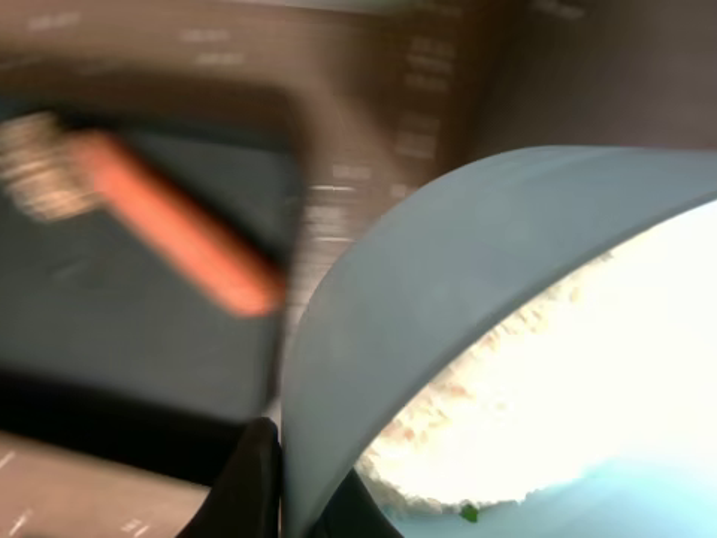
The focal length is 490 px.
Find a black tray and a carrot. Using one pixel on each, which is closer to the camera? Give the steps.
Black tray: pixel (21, 323), depth ≈ 28.9 cm
Carrot: pixel (206, 253), depth ≈ 23.9 cm
Comparison: 23.9 < 28.9
Closer to the camera: carrot
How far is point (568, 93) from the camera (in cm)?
22.2
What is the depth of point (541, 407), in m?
0.114
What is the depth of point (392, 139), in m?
0.239
